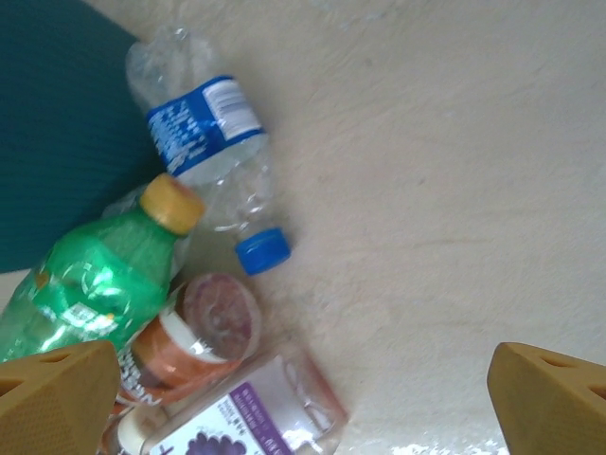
Q1. Suppose someone rolled the blue cap at pixel (266,250) directly at the orange cap at pixel (167,201). Would it head toward the right or left of the photo?
A1. left

Q2. Which way would you flick the blue cap at pixel (266,250), left or right from the camera's view, to shrink its gap to the orange cap at pixel (167,201)?
A2. left

